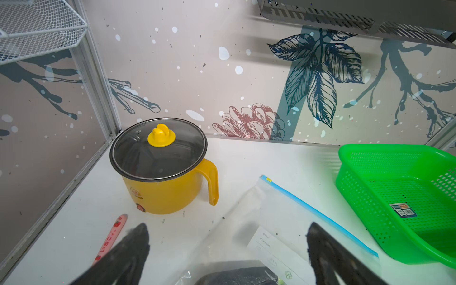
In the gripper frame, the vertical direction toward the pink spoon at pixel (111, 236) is down.
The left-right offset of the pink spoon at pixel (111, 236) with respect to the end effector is 20 centimeters to the left.
